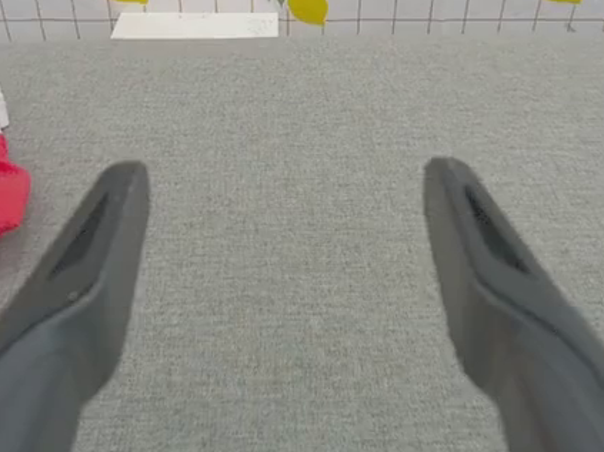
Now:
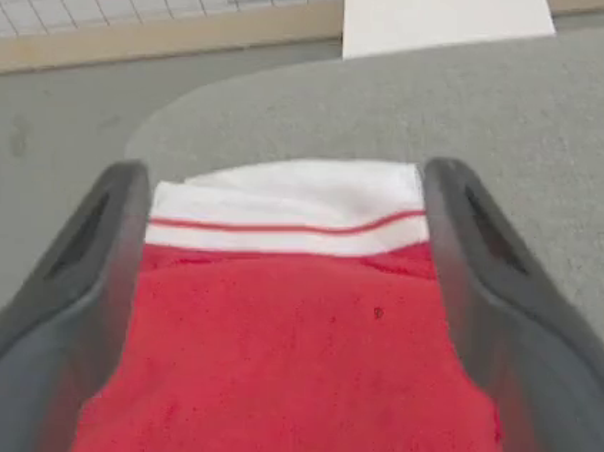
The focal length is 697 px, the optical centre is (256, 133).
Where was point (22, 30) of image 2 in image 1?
out of view
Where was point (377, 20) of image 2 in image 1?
hidden
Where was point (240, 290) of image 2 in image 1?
out of view
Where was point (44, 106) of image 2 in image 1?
out of view
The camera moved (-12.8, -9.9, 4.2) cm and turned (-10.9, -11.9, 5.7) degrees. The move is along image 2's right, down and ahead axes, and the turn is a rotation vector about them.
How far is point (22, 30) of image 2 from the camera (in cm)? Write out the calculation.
Match in image 1: out of view, so can't triangulate
Depth ~ 103.3 cm
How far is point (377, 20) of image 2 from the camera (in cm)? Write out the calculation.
Match in image 1: hidden, so can't triangulate
Depth ~ 77.4 cm
